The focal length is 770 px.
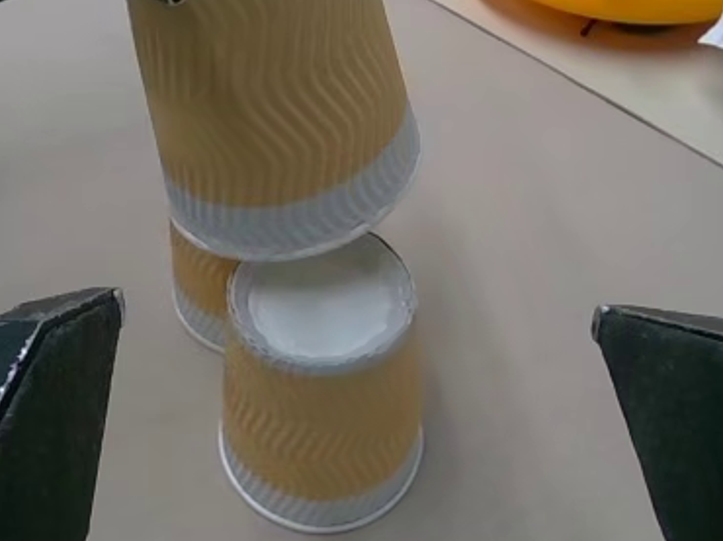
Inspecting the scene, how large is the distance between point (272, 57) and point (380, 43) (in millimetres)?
33

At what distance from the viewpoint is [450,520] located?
0.848 ft

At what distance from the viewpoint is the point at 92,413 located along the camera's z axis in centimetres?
8.6

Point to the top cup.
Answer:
(268, 45)

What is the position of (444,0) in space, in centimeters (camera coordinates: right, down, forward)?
(5.0, -16.5, 47.4)

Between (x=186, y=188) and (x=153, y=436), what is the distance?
4.40 inches

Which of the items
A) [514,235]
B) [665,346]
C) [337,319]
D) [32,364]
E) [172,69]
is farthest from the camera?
[514,235]

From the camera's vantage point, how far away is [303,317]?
0.694ft

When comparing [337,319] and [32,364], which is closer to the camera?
[32,364]

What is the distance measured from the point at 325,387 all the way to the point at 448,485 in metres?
0.085

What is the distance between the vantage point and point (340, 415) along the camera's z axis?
21.1 cm

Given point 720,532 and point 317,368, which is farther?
point 317,368

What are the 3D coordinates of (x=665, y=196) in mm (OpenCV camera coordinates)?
(141, -35, 369)

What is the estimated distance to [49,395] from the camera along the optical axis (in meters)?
0.071

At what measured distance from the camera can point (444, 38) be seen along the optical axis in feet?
1.475

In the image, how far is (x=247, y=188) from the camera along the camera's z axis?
193mm

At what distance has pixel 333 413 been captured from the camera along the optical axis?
21.1 cm

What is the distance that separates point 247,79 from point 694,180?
0.899 feet
